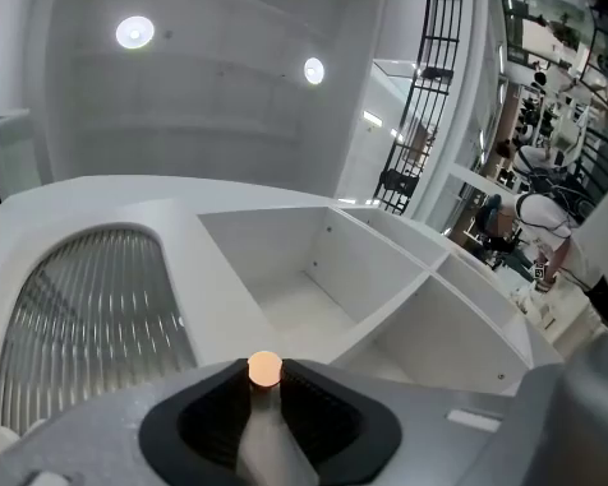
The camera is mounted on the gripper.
> Depth check: which is nearer the camera, the spot at pixel (394, 147) or the spot at pixel (317, 286)?
the spot at pixel (317, 286)
> Could you estimate how far the spot at pixel (150, 112) is from the camera? (Unit: m)
2.59 metres
> How far away from the viewer does the spot at pixel (410, 227) sit? (Unit: m)
0.68 metres
> What's the extra depth of the spot at pixel (328, 167) beyond the spot at pixel (164, 153)? (Unit: m)
2.17 metres
> How much is the distance from the spot at pixel (394, 147) to the spot at pixel (317, 286)? (Unit: m)
4.81 metres
> Estimate, in the real 3D scene, the distance from the spot at pixel (410, 227) to the spot at pixel (164, 153). (Unit: m)
4.37 metres
